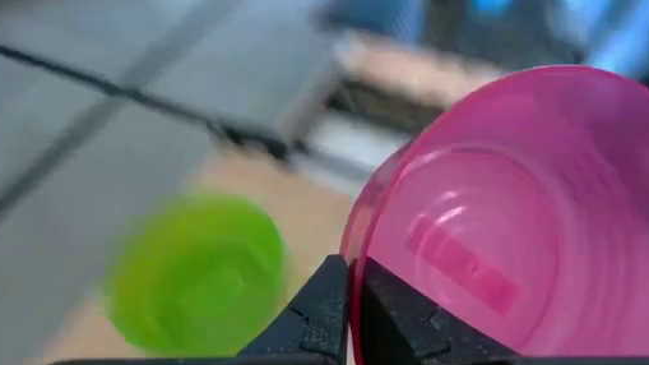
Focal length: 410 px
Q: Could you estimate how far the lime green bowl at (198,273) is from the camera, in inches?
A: 12.1
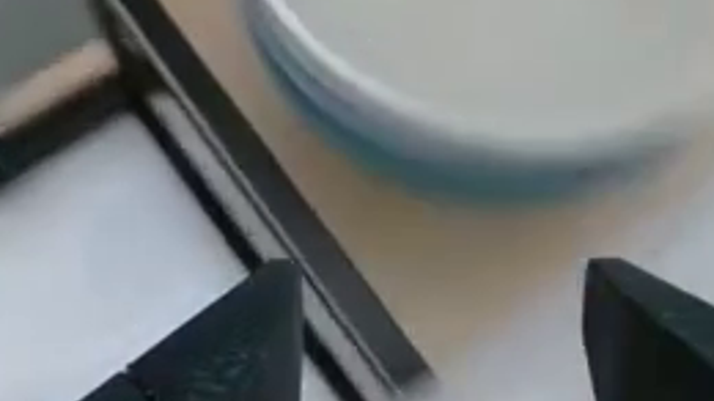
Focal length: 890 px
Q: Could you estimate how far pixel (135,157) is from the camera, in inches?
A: 18.6
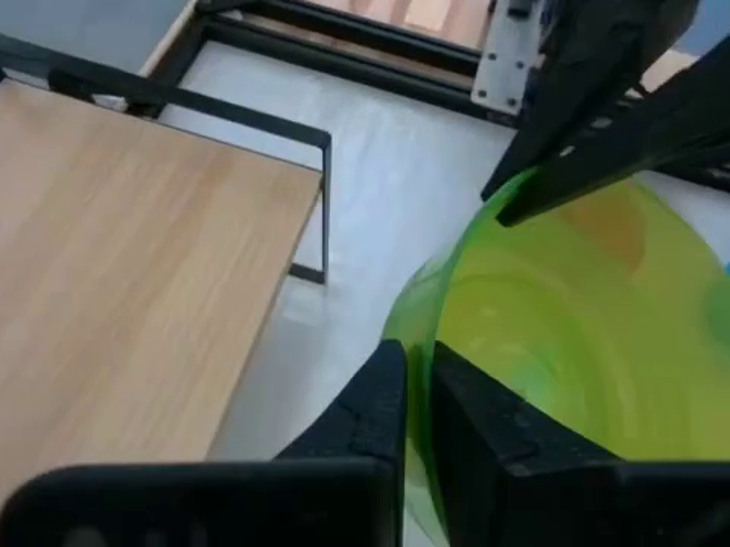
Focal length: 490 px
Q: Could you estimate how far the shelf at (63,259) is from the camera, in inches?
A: 9.8
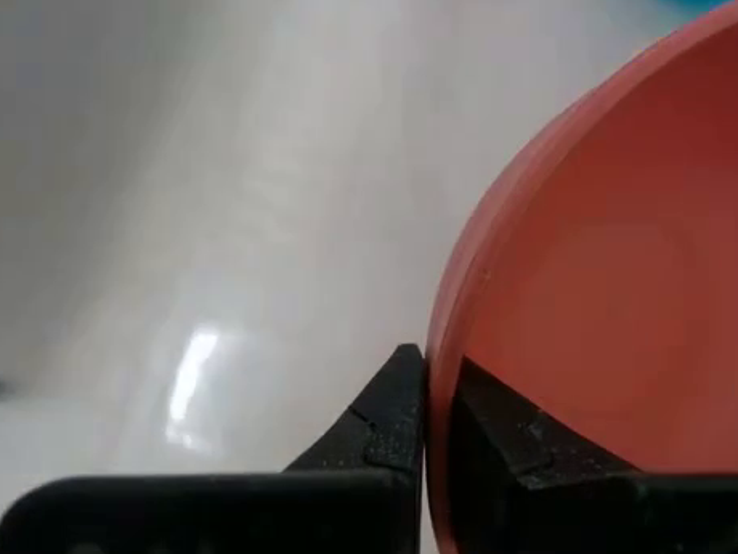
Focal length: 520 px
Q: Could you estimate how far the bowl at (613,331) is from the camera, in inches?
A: 5.5
